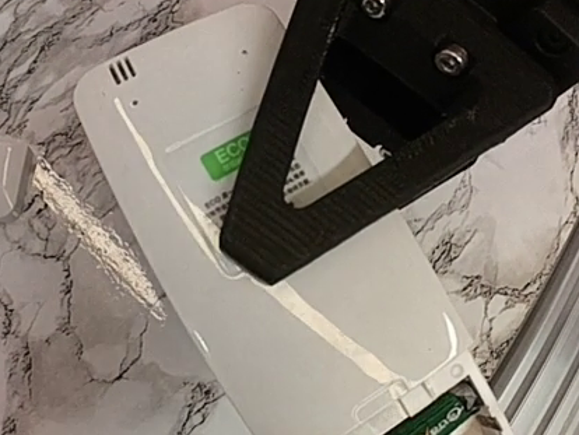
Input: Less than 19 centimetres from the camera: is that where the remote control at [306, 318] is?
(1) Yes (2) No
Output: (1) Yes
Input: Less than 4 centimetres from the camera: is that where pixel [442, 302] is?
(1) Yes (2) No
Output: (2) No
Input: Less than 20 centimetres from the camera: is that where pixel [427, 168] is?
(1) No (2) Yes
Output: (2) Yes
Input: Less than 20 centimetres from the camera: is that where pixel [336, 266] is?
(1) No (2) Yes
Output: (2) Yes
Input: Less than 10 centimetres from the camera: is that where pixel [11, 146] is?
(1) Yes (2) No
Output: (2) No
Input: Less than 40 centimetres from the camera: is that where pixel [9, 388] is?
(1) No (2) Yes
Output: (2) Yes
